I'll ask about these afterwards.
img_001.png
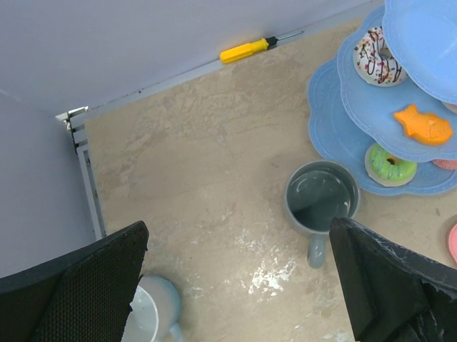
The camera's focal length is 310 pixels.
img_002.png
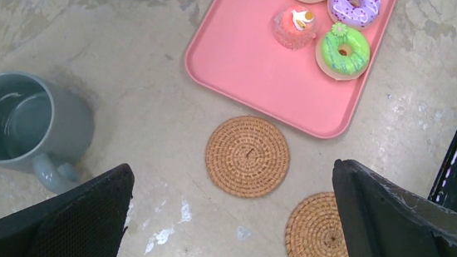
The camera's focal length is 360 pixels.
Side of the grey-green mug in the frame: left.
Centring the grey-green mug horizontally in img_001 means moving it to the left.
